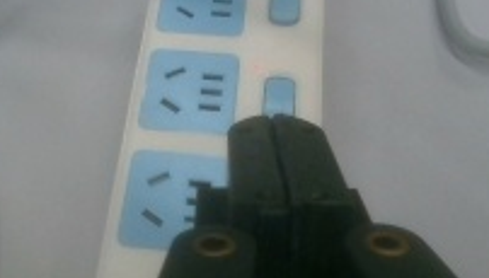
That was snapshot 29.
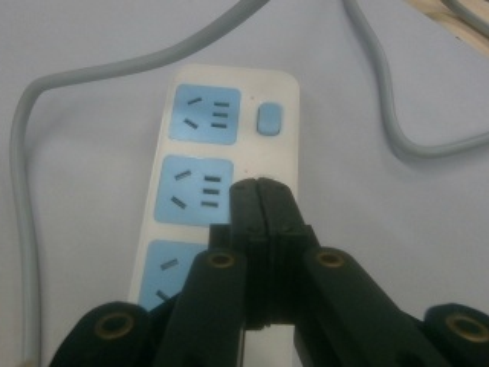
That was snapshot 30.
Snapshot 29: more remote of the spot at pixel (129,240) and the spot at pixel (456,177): the spot at pixel (456,177)
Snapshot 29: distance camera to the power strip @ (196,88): 8 inches
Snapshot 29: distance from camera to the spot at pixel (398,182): 8 inches
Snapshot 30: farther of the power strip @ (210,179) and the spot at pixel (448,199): the spot at pixel (448,199)
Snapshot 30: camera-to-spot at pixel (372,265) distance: 7 inches
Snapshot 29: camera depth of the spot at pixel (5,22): 9 inches
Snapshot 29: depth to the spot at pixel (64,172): 8 inches
